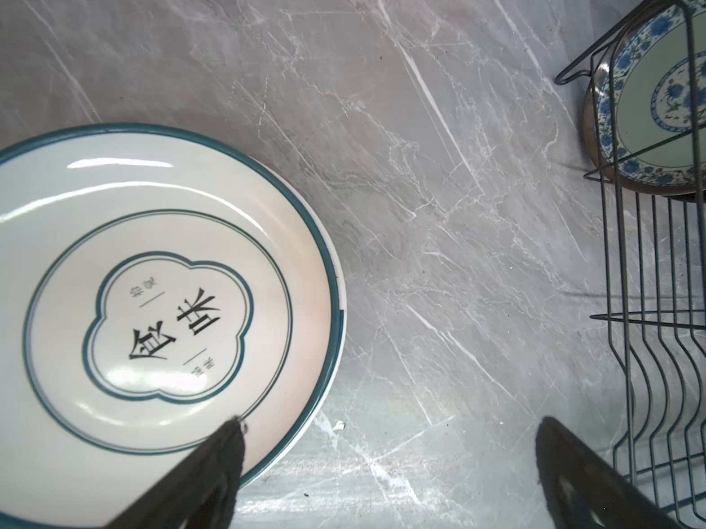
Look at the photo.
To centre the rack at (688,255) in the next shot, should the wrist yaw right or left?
right
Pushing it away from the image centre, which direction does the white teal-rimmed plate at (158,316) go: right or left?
left
